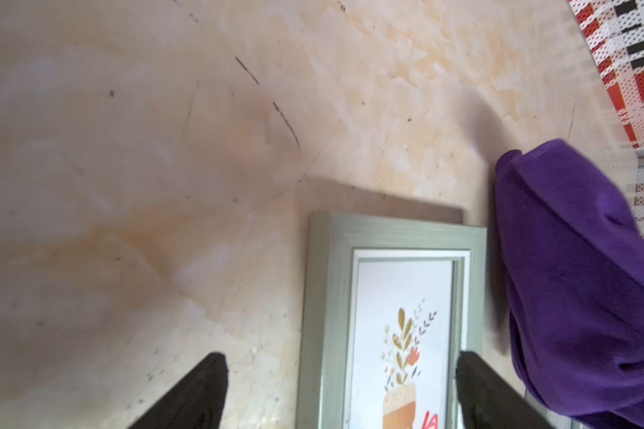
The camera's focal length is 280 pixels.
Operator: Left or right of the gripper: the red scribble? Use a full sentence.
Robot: Horizontally, the red scribble is offset from the gripper to the right.
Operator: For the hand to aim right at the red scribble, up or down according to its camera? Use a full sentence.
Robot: To point straight at the red scribble, the robot's hand shifts in its camera picture down.
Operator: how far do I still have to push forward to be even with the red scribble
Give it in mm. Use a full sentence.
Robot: The forward distance from the fingertips along the tool axis to the red scribble is 49 mm.
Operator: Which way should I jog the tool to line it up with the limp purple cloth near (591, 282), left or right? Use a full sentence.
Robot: Compared with the jaws, the limp purple cloth is off to the right.
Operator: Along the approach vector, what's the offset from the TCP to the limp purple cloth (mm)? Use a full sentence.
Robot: The along-axis distance from the fingertips to the limp purple cloth works out to 86 mm.
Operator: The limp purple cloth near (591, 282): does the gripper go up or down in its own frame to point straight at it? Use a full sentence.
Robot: In the gripper frame, pointing straight at the limp purple cloth near (591, 282) requires the gripper to move down.
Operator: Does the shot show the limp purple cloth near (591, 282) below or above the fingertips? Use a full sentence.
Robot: In the shot, the limp purple cloth near (591, 282) is above the fingertips.
